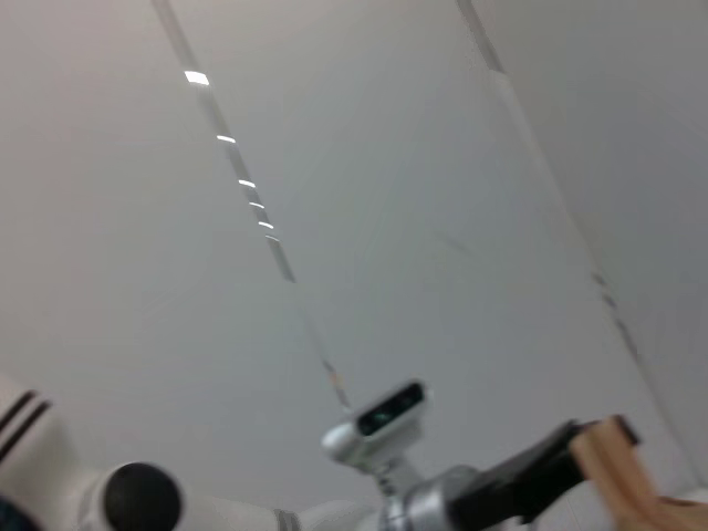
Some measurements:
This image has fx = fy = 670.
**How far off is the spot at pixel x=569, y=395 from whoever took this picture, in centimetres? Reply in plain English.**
The range from the camera to the spot at pixel x=569, y=395 is 94.6 cm.

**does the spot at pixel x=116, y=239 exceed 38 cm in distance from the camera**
yes

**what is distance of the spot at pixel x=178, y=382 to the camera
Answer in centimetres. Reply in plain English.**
The spot at pixel x=178, y=382 lies at roughly 88.4 cm from the camera.

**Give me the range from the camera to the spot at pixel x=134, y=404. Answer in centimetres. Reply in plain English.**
The spot at pixel x=134, y=404 appears at a camera distance of 87.5 cm.

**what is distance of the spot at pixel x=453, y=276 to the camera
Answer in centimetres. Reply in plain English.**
The camera sees the spot at pixel x=453, y=276 at a depth of 94.7 cm.

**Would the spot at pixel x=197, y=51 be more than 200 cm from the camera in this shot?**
no

